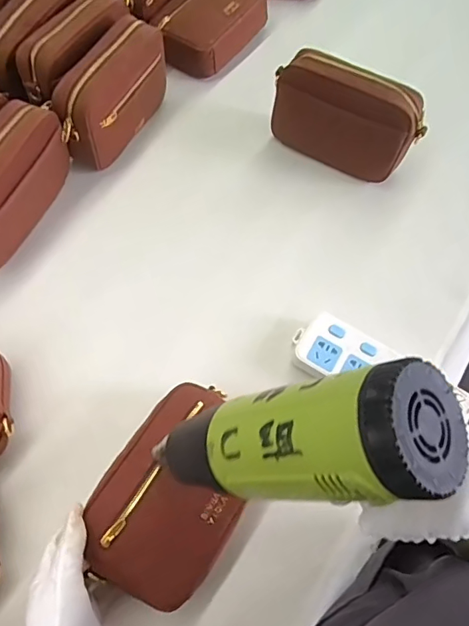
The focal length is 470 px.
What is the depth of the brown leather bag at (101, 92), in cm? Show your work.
Edge pixels: (161, 32), (68, 144)
Actual size ~ 19.9 cm
Size in pixels = sqrt((161 - 68)**2 + (144 - 32)**2) = 146 px
Depth = focal length * actual size / size in pixels = 470 * 19.9 / 146 = 64.1 cm
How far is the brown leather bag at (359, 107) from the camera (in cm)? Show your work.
Edge pixels: (274, 74), (425, 134)
Actual size ~ 22.4 cm
Size in pixels = sqrt((425 - 274)**2 + (134 - 74)**2) = 162 px
Depth = focal length * actual size / size in pixels = 470 * 22.4 / 162 = 65.0 cm
